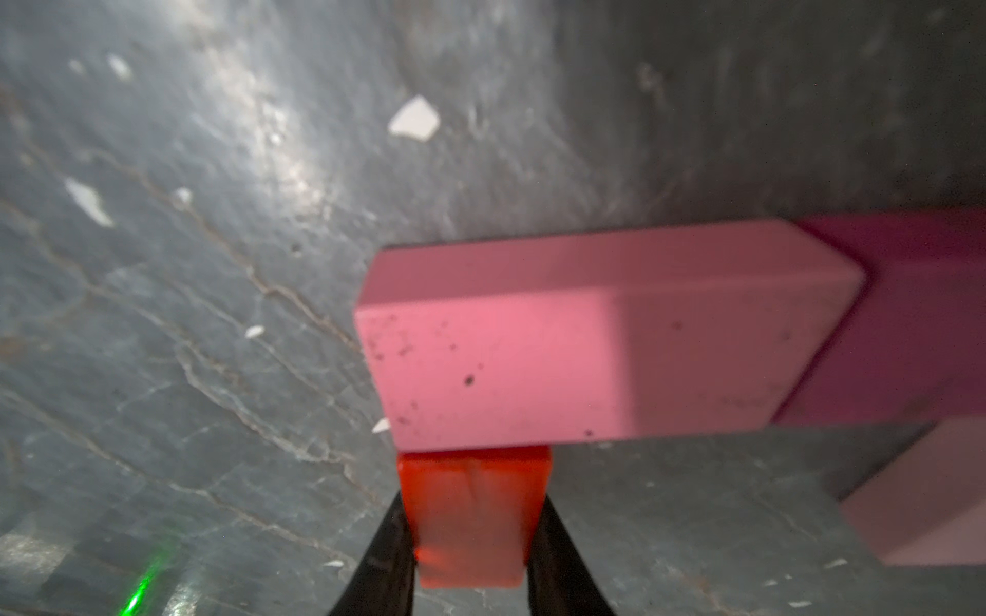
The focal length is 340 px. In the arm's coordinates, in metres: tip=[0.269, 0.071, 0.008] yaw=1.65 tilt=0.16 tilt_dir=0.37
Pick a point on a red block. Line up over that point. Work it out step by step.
Red block: pixel (469, 539)
Spot straight below the gripper: (477, 505)
Error right in the picture ≈ -0.002 m
Error up in the picture ≈ 0.008 m (measured parallel to the ground, though from here the point appears below the landing spot)
Picture right, in the arm's axes = (cos(yaw), sin(yaw)) = (cos(1.65), sin(1.65)) = (-0.079, 0.997)
Picture up, in the arm's axes = (-sin(yaw), cos(yaw)) = (-0.997, -0.079)
Move = error right × picture right + error up × picture up = -0.002 × (-0.079, 0.997) + 0.008 × (-0.997, -0.079) = (-0.008, -0.003) m
New position = tip + move = (0.269, 0.071) + (-0.008, -0.003) = (0.261, 0.068) m
Distance to move = √((-0.008)² + (-0.003)²) = 0.009 m
Lined up already (within 0.02 m)? 0.009 < 0.02, so yes
